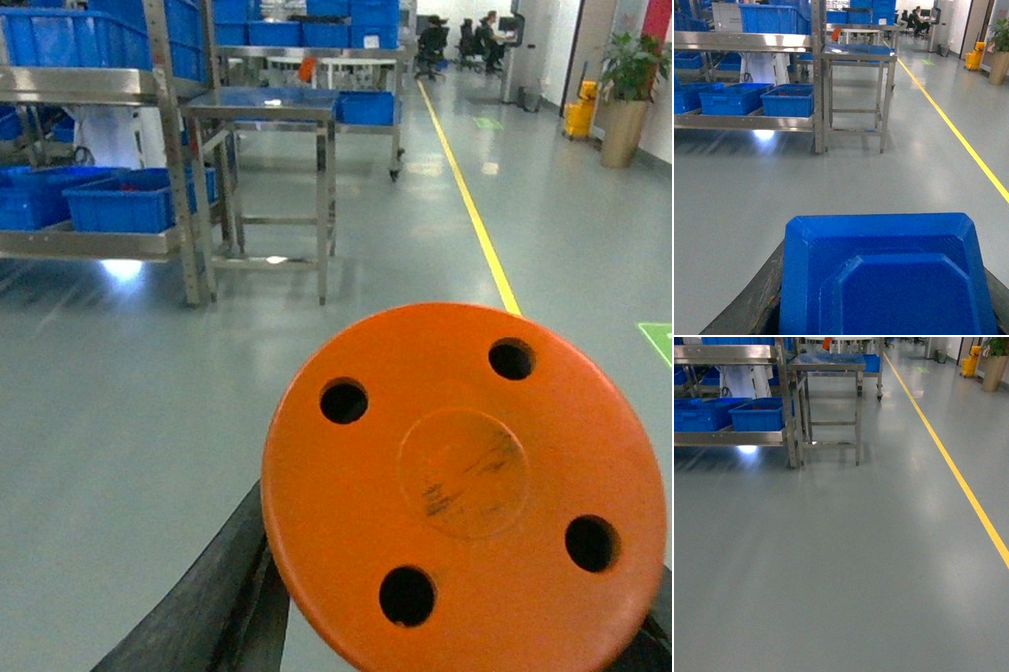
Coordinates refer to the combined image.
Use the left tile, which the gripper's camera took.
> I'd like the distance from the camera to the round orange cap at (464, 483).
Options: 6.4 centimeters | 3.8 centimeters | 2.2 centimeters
6.4 centimeters
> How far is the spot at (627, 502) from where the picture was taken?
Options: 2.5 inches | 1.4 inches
2.5 inches
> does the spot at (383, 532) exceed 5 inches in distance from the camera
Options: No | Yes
No
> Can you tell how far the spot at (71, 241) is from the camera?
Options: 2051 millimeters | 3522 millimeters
2051 millimeters
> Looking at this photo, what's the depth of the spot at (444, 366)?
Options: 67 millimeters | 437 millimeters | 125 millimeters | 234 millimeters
67 millimeters
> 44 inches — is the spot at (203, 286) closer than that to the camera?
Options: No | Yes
No
